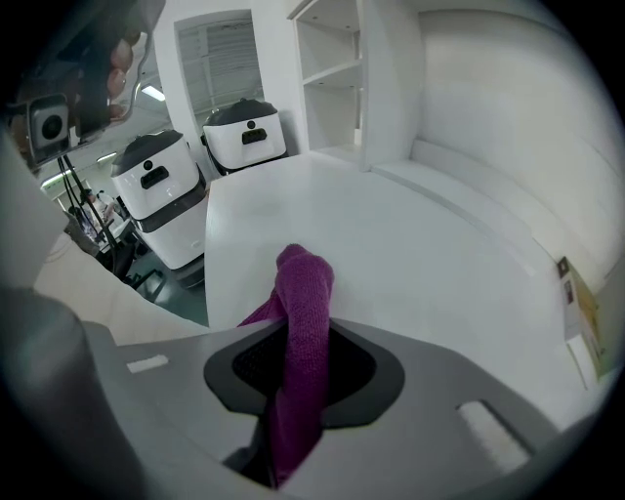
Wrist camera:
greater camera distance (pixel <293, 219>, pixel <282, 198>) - pixel <282, 198>
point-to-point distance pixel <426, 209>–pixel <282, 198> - 10.2 in
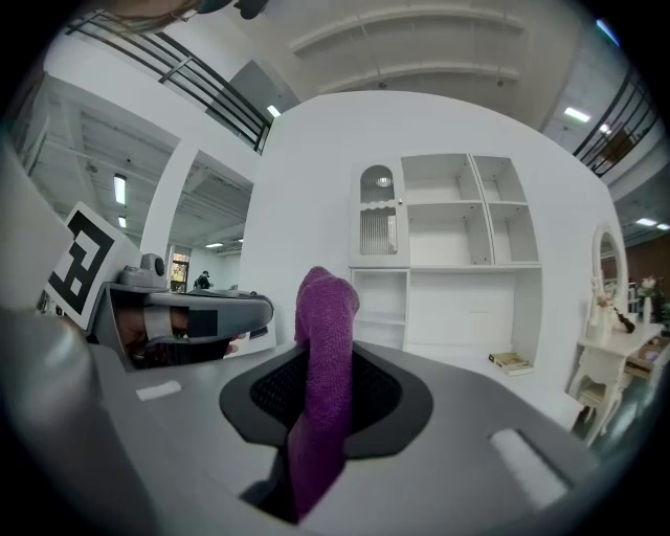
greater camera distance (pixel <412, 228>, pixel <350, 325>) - pixel <412, 228>
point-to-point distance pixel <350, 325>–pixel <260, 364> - 2.2 in
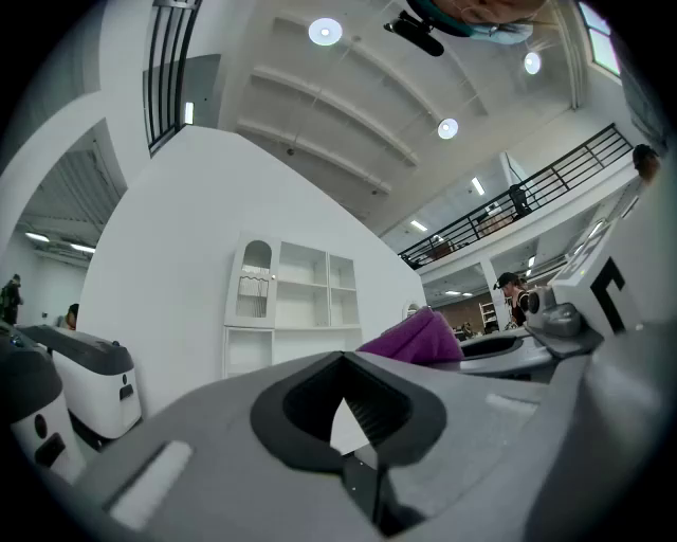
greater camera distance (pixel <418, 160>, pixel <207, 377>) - pixel <418, 160>
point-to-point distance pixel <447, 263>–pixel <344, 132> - 181.7 in
